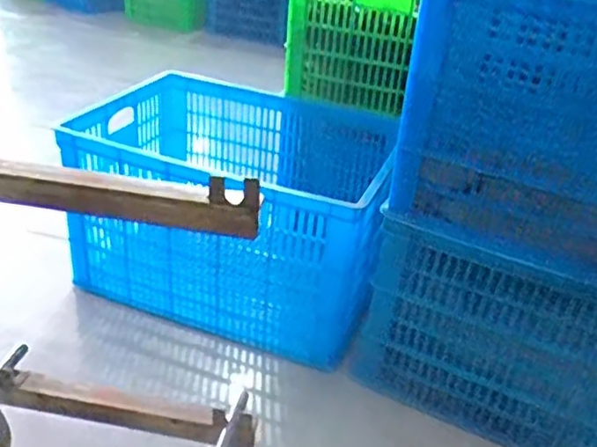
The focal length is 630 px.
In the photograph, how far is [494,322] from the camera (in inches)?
43.00

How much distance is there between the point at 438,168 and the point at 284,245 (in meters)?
0.32

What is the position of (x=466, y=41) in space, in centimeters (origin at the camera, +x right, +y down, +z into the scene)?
(23.5, -25.5, 87.8)

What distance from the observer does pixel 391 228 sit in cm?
109.1

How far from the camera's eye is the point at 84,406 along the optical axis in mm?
571

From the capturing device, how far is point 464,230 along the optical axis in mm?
1022

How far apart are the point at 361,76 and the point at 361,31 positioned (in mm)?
139

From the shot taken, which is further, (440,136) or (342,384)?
(342,384)

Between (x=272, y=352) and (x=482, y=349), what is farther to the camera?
(x=272, y=352)

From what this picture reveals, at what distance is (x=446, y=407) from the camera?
1.22 m

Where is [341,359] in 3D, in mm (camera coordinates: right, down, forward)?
(87, 278, 1278)

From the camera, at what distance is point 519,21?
2.636ft

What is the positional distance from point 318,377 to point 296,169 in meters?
0.63

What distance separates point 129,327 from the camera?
4.708 feet

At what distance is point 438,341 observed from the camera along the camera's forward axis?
116.0 cm

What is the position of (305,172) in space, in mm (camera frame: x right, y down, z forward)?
(21, -142, 1719)

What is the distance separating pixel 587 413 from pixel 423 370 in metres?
0.29

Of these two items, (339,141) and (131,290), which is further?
(339,141)

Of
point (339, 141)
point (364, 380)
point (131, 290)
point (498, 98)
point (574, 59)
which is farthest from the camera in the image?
point (339, 141)

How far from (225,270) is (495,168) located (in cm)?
57.6

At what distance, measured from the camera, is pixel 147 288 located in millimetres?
1393

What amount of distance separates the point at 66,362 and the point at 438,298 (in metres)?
0.73

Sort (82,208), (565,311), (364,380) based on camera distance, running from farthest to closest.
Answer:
(364,380) > (565,311) > (82,208)
